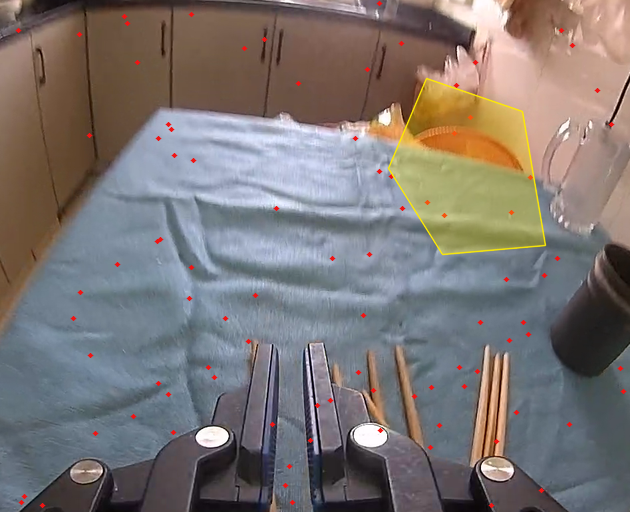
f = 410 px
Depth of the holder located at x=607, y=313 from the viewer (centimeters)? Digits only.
27.4
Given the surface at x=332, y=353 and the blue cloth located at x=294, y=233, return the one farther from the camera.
blue cloth located at x=294, y=233
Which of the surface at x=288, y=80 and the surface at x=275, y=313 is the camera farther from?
surface at x=288, y=80
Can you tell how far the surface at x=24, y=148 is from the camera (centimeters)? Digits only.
100.7
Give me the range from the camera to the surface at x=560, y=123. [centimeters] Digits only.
81.1
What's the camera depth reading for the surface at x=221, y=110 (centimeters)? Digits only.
147.2
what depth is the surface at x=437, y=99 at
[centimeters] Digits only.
120.6
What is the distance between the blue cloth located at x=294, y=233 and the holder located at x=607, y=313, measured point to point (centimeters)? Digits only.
29.5
